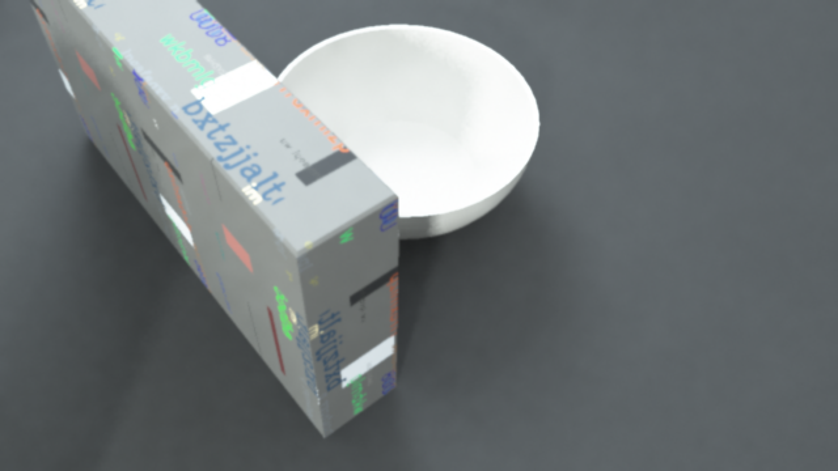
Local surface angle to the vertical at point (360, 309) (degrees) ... 0
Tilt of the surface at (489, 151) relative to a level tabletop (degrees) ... 47
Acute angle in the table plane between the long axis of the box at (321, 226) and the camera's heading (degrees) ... 42
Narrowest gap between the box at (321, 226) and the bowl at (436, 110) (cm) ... 1.0
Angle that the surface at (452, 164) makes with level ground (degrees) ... 0
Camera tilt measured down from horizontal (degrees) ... 52
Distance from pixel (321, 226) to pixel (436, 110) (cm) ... 15.9
